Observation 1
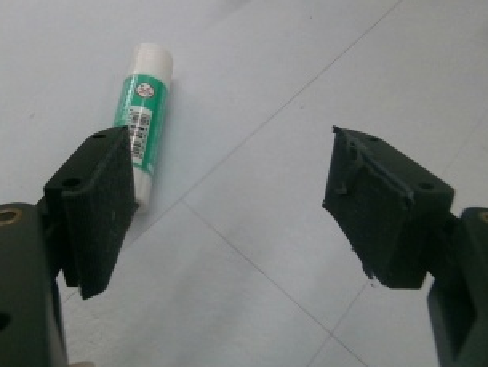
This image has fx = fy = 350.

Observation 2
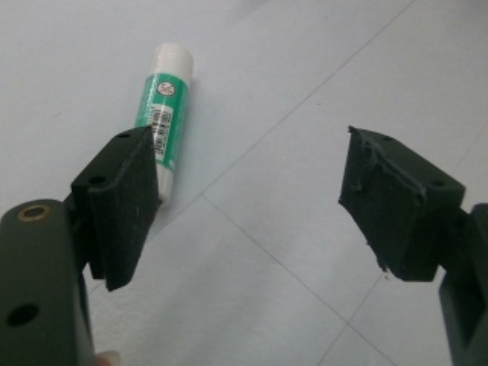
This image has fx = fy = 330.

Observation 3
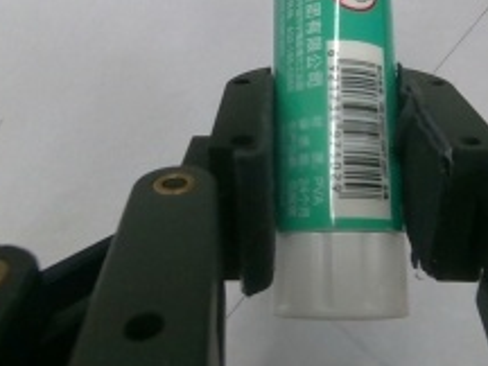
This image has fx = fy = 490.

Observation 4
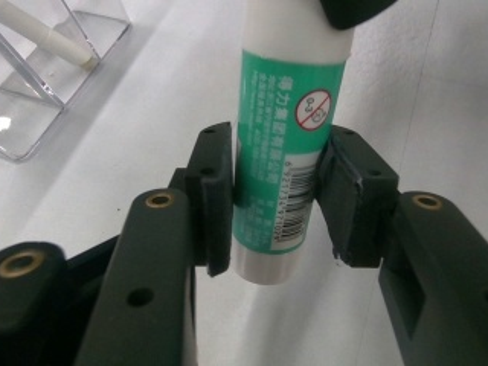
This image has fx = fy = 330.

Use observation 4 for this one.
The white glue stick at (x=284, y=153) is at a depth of 0.085 m.
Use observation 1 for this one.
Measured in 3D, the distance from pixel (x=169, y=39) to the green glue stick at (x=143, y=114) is 0.089 m.
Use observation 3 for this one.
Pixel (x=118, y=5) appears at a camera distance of 0.187 m.
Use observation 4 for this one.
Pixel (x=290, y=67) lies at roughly 0.074 m from the camera.
